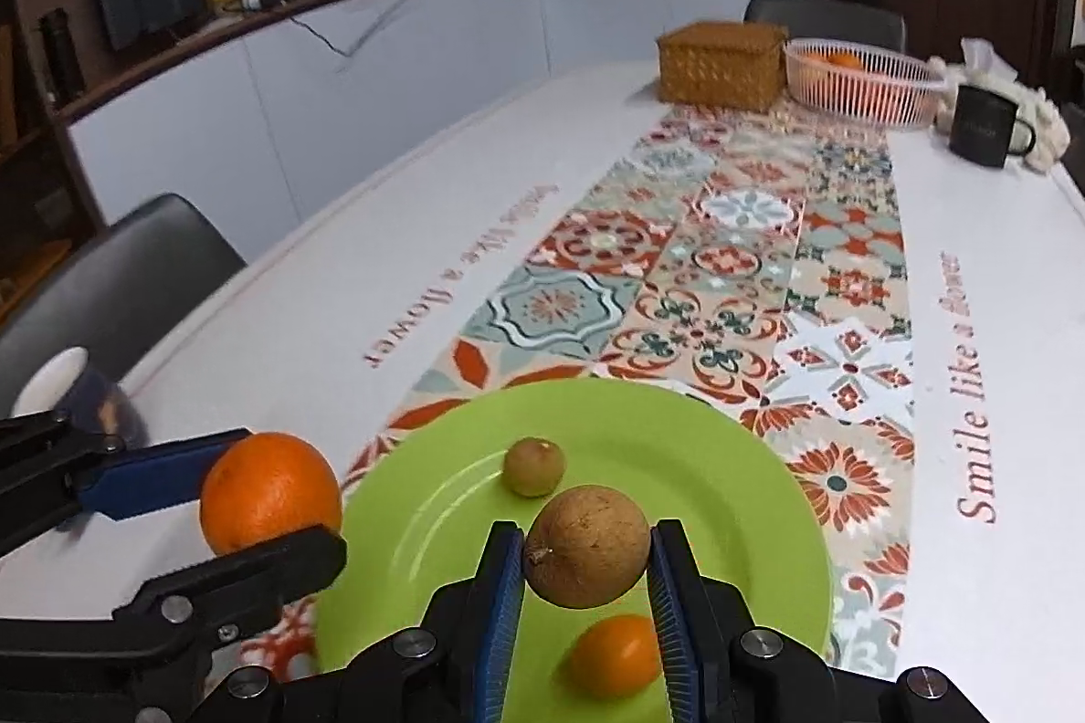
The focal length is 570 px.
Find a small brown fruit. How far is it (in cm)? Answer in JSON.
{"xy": [584, 558], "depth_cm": 10.2}
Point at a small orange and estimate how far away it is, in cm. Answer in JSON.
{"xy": [269, 484], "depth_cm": 12.3}
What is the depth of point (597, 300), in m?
0.38
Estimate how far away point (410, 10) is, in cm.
111.0
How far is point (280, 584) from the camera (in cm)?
10.7
